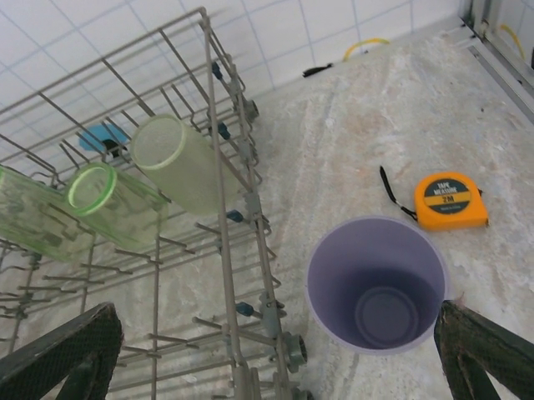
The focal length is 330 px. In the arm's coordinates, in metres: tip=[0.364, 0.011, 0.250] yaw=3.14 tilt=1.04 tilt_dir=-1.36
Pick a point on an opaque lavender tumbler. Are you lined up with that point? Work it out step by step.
Opaque lavender tumbler: at (377, 279)
Spot straight below the gripper: (372, 373)
Error right in the image ≈ 0.019 m
Error up in the image ≈ 0.077 m
Image right, in the arm's axes = (cos(yaw), sin(yaw)) = (cos(3.14), sin(3.14)) = (-1.000, 0.002)
Image up, in the arm's axes = (-sin(yaw), cos(yaw)) = (-0.002, -1.000)
Move = error right × image right + error up × image up = 0.019 × (-1.000, 0.002) + 0.077 × (-0.002, -1.000) = (-0.019, -0.077) m
Goal = tip + move = (0.364, 0.011) + (-0.019, -0.077) = (0.345, -0.066) m
Distance to move = √((-0.019)² + (-0.077)²) = 0.079 m
Lined up (within 0.02 m)? 0.079 ≥ 0.02, so no
